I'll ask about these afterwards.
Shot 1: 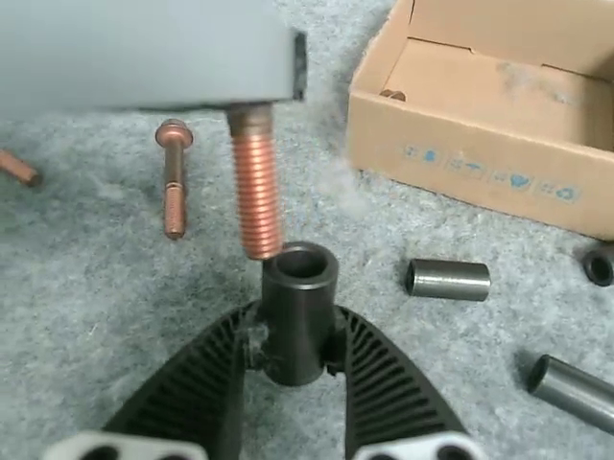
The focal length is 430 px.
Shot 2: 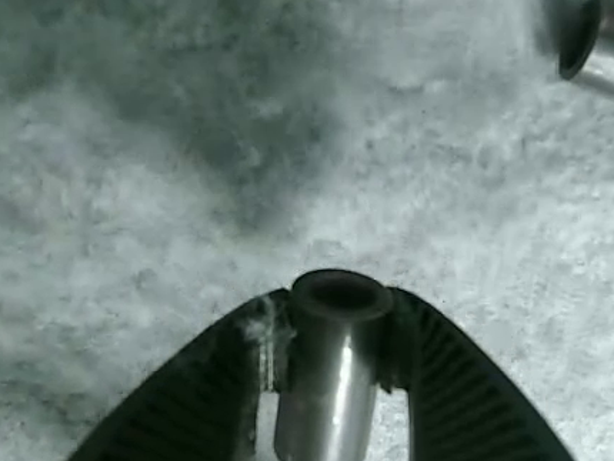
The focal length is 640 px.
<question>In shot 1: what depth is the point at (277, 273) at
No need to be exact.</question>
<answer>4 in</answer>
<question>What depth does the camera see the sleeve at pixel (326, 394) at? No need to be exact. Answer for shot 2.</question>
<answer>5 in</answer>
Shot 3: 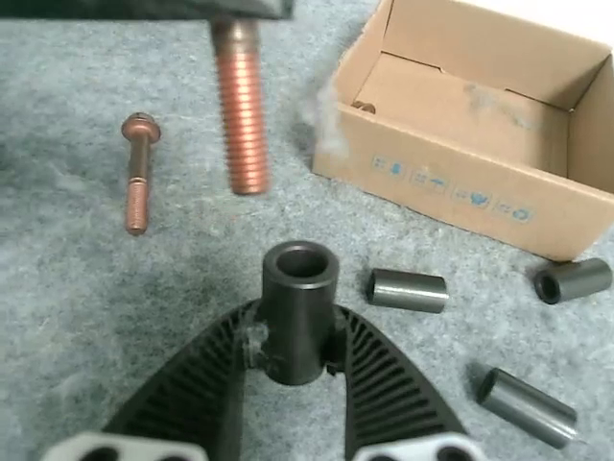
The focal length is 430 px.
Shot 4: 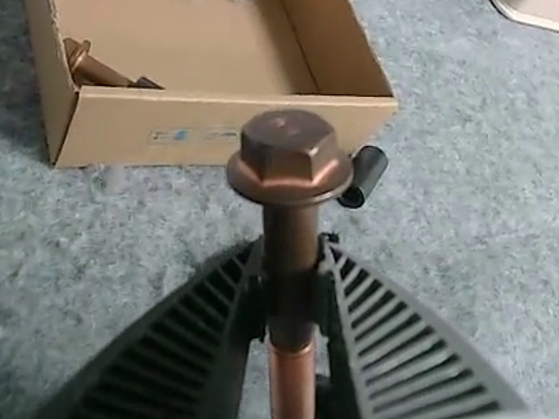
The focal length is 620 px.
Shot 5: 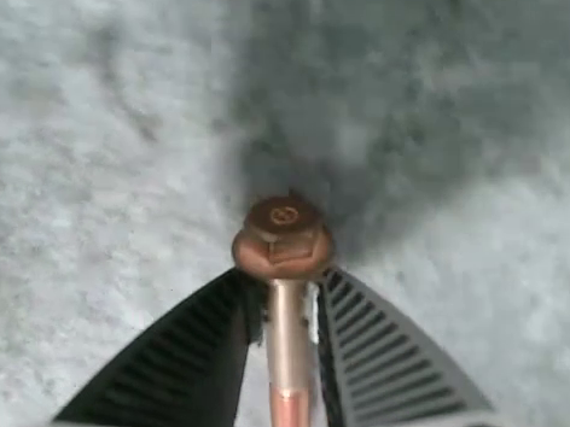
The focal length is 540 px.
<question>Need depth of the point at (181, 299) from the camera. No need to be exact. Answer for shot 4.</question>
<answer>4 in</answer>
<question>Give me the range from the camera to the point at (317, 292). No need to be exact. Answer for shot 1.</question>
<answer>4 in</answer>
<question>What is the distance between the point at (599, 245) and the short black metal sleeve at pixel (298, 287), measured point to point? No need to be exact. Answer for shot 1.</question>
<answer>8 in</answer>
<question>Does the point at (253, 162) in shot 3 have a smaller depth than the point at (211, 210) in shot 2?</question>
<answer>Yes</answer>
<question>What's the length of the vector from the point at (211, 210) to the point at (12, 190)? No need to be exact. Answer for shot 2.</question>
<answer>2 in</answer>
